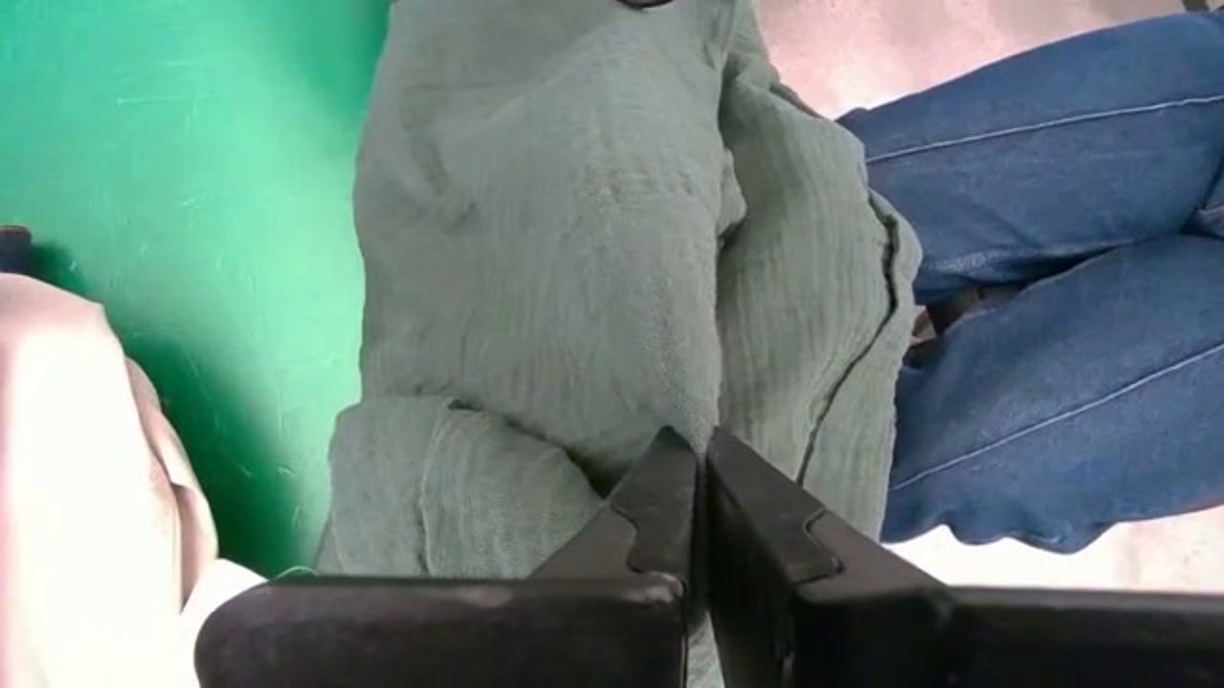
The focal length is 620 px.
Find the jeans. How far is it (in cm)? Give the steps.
Pixel: (1047, 163)
Opposite edges: (1031, 52), (1081, 547)
Size in pixels = sqrt((1081 - 1031)**2 + (547 - 52)**2) = 498 px
Real size ~ 39.9 cm
Distance from the camera = focal length * real size / size in pixels = 620 * 39.9 / 498 = 49.7 cm
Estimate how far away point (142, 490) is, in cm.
21.5
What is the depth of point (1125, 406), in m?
0.448
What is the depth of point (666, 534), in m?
0.067
